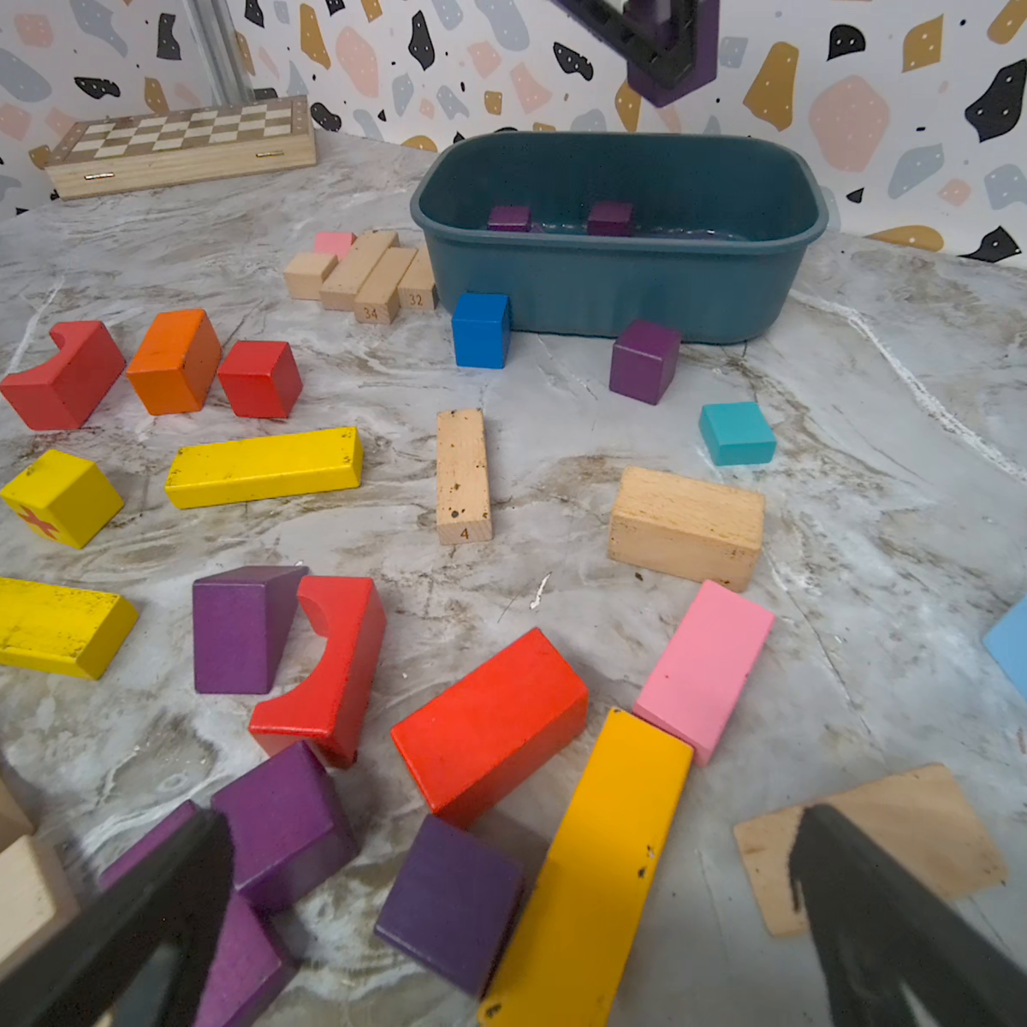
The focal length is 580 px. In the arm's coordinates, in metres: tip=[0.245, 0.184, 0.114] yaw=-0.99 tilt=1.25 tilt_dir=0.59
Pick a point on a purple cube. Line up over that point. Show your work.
Purple cube: at (456, 893)
Where the gripper would land: (534, 951)
Error right in the image ≈ -0.021 m
Error up in the image ≈ 0.010 m
Image right, in the arm's axes = (cos(yaw), sin(yaw)) = (cos(-0.99), sin(-0.99)) = (0.549, -0.836)
Image up, in the arm's axes = (-sin(yaw), cos(yaw)) = (0.836, 0.549)
Move = error right × image right + error up × image up = -0.021 × (0.549, -0.836) + 0.010 × (0.836, 0.549) = (-0.003, 0.023) m
Goal = tip + move = (0.245, 0.184) + (-0.003, 0.023) = (0.242, 0.207) m
Length of the move = √((-0.003)² + 0.023²) = 0.023 m
Already lined up (within 0.02 m)? 0.023 ≥ 0.02, so no
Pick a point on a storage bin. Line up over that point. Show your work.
Storage bin: at (725, 194)
Where the gripper would land: (534, 951)
Error right in the image ≈ 0.147 m
Error up in the image ≈ 0.418 m
Image right, in the arm's axes = (cos(yaw), sin(yaw)) = (cos(-0.99), sin(-0.99)) = (0.549, -0.836)
Image up, in the arm's axes = (-sin(yaw), cos(yaw)) = (0.836, 0.549)
Move = error right × image right + error up × image up = 0.147 × (0.549, -0.836) + 0.418 × (0.836, 0.549) = (0.430, 0.107) m
Goal = tip + move = (0.245, 0.184) + (0.430, 0.107) = (0.675, 0.291) m
Length of the move = √(0.430² + 0.107²) = 0.443 m
Already lined up (within 0.02 m)? 0.443 ≥ 0.02, so no
